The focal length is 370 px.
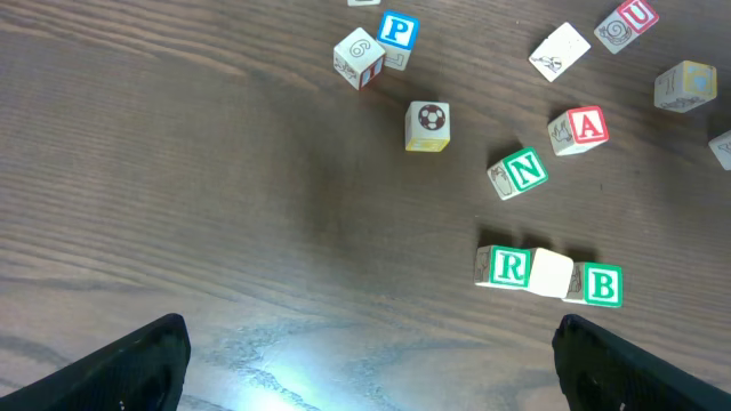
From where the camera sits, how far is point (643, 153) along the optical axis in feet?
1.08

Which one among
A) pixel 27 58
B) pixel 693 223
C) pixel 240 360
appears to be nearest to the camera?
pixel 240 360

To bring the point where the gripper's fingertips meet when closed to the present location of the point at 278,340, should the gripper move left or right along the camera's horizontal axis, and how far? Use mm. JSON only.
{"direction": "left", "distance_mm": 66}

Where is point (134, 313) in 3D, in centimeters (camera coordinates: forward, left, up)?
(26.9, 17.1, -7.9)

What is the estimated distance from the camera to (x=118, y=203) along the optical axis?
28.2cm

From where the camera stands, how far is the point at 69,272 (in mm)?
270

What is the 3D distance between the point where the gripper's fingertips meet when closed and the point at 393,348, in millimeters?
200

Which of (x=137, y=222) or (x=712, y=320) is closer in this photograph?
(x=137, y=222)

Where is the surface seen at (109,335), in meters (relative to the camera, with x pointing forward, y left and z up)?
(0.265, 0.187, -0.093)

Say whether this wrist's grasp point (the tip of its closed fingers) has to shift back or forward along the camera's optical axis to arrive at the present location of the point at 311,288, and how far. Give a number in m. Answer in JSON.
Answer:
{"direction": "forward", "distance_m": 0.187}

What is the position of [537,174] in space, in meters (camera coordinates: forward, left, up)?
(0.284, -0.130, 0.024)

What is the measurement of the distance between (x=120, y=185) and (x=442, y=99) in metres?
0.27

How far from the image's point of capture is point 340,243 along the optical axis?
0.29 metres

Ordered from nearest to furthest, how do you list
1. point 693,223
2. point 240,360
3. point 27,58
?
point 240,360
point 27,58
point 693,223

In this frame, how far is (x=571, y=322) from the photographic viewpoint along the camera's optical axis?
90 millimetres

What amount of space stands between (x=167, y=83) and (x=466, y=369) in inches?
12.99

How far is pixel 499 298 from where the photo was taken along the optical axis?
29.3 cm

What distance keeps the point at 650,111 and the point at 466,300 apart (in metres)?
0.25

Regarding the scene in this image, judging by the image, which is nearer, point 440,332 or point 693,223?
point 440,332

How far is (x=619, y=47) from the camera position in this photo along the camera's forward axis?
1.099 ft

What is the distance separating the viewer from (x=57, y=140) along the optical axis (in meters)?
0.29

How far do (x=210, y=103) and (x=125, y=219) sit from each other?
112 millimetres

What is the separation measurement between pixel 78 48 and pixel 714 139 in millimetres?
556

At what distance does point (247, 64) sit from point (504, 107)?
0.736 ft

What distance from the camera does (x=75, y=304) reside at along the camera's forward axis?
26.7 cm

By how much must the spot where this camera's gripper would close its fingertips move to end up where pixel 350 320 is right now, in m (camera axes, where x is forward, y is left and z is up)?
(0.186, 0.013, -0.053)

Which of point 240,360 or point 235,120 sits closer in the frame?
point 240,360
